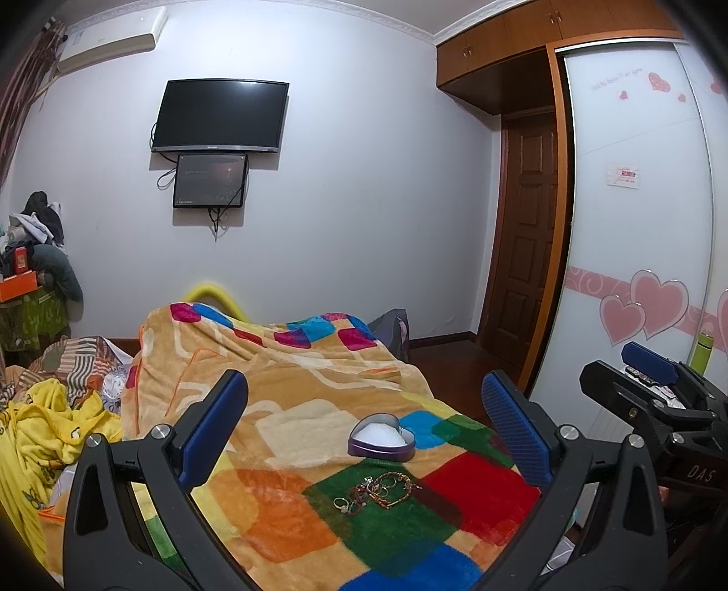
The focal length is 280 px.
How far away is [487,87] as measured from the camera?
1.45 m

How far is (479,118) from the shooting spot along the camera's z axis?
1.87m

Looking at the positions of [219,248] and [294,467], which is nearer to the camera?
[294,467]

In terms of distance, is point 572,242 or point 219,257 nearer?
point 572,242

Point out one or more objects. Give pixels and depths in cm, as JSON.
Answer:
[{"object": "purple heart-shaped tin box", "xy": [381, 439], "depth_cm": 39.9}, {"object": "bright patchwork fleece blanket", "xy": [291, 391], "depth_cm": 50.2}]

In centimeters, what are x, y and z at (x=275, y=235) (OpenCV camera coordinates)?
(-49.8, -32.4, 150.3)

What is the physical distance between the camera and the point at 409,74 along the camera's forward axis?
1533 millimetres

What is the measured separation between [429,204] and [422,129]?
0.56 metres

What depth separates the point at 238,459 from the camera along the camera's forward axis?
11.62 inches

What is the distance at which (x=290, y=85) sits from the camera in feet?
4.18

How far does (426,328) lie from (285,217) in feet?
4.41

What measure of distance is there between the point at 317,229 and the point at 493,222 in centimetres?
145.5

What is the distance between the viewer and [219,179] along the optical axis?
1223mm

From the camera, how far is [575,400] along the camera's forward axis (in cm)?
93.8

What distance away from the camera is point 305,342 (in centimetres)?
92.7

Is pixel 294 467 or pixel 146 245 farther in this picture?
pixel 146 245

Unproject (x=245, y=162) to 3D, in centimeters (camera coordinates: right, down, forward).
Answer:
(-61.9, -68.2, 125.9)

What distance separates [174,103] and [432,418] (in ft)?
5.78
